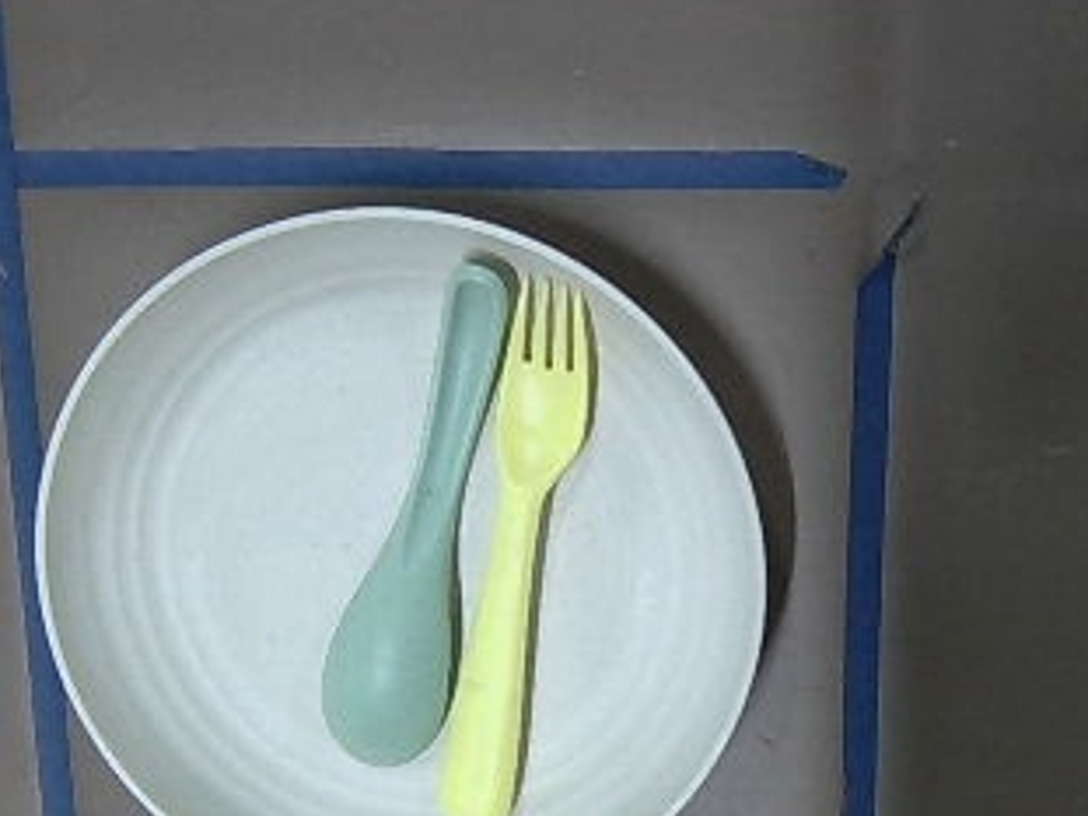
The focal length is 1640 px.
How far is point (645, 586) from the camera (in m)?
0.47
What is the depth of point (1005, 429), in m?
0.46
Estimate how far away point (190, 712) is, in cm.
48.7
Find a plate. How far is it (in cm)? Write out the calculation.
Position in the image: (236, 439)
Edge pixels: (153, 811), (645, 318)
Apparent span = sqrt((645 - 153)^2 + (811 - 318)^2) = 697 px
True span ≈ 20.9 cm
Depth = focal length * true span / apparent span = 1640 * 20.9 / 697 = 49.2 cm
